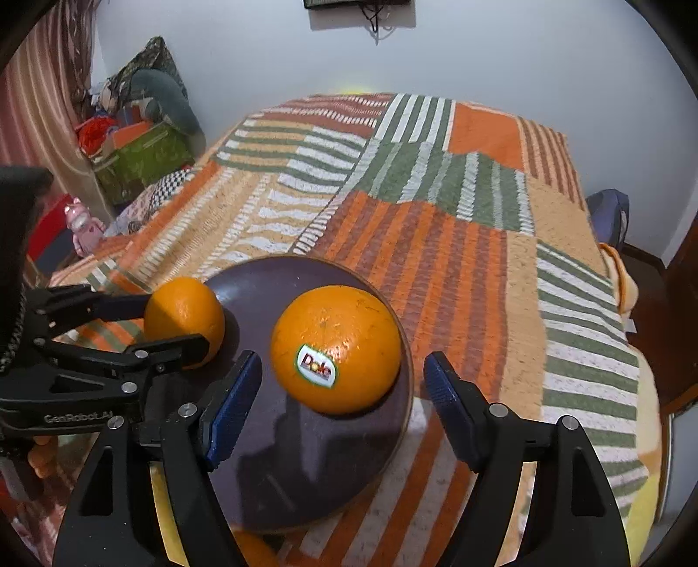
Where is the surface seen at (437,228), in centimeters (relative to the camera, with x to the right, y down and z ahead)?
(9.0, -5.7, 23.6)

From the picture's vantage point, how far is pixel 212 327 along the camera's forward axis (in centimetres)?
15.6

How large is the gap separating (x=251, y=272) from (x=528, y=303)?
22.6 cm

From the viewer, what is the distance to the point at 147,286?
23.6cm

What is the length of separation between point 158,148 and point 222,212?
125.5cm

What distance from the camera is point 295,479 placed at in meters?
0.12

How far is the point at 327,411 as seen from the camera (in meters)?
0.12

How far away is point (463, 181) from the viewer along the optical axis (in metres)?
0.26

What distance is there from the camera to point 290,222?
26.4 centimetres

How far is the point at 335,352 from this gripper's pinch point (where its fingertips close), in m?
0.02

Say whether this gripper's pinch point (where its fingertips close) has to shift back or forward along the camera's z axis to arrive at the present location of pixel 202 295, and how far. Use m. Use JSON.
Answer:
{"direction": "forward", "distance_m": 0.029}

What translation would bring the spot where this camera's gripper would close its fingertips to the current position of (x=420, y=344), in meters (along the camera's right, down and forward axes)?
(0.051, -0.001, 0.040)

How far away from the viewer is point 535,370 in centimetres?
14.1

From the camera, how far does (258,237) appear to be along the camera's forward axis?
9.99 inches

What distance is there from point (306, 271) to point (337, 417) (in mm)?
106

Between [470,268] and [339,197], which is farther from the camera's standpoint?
[339,197]

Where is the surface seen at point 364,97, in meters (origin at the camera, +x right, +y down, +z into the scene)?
(0.040, -0.327, 0.374)

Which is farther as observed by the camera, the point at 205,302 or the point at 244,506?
the point at 205,302

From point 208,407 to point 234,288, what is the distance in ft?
0.47

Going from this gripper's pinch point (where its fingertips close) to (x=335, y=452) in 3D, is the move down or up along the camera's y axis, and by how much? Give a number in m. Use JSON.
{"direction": "down", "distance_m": 0.054}

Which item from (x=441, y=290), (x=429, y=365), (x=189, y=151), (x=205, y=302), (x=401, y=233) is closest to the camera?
(x=429, y=365)

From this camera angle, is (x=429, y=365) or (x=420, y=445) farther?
(x=420, y=445)

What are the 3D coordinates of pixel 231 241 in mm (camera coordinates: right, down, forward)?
(-118, -51, 271)

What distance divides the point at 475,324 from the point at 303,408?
5.03 inches

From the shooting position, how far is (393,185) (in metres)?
0.27

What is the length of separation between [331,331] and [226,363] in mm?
101

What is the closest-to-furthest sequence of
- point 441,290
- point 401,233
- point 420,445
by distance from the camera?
point 420,445, point 441,290, point 401,233
